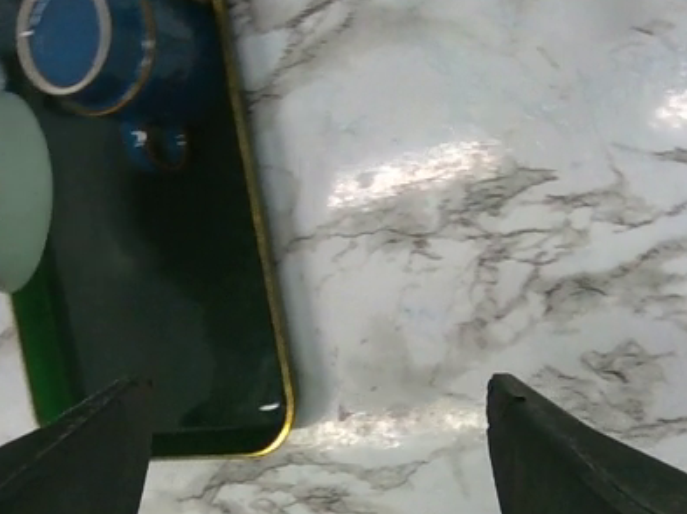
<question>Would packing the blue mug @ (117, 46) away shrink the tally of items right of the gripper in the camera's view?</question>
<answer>no</answer>
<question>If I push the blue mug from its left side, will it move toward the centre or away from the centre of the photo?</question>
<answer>toward the centre</answer>
